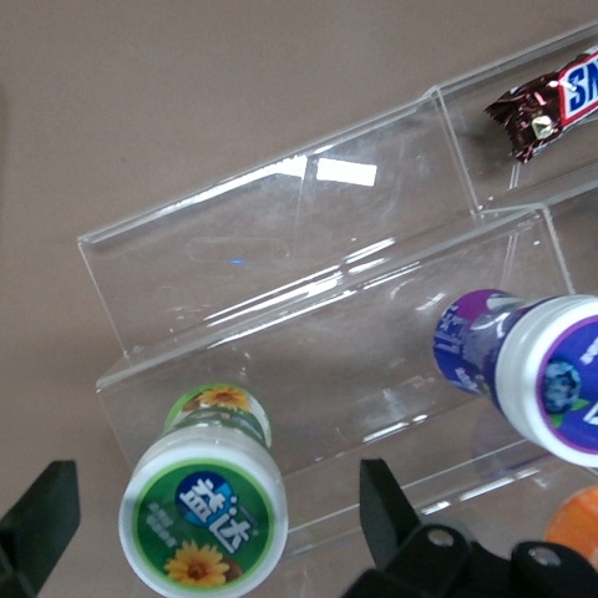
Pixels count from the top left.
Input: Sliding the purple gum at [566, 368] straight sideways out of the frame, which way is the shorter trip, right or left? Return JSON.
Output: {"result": "right"}
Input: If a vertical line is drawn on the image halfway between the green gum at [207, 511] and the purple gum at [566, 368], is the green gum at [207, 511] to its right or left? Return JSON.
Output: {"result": "left"}
